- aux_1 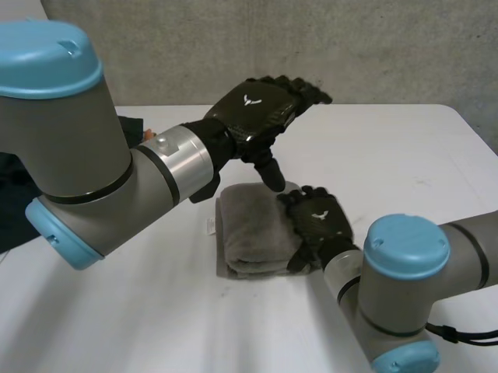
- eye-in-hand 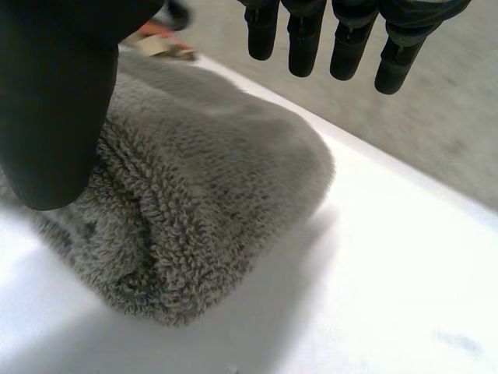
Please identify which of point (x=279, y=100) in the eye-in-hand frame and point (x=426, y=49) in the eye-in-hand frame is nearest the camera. point (x=426, y=49) in the eye-in-hand frame
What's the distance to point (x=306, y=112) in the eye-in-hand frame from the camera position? roughly 74.8 centimetres
